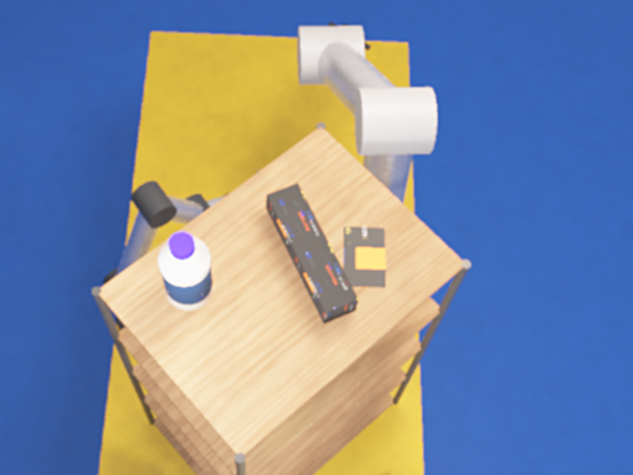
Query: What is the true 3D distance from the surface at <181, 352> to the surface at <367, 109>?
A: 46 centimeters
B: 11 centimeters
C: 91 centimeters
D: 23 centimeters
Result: A
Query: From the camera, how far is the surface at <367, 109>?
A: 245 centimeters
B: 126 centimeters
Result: B
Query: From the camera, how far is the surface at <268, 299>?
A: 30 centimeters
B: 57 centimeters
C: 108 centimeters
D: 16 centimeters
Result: C
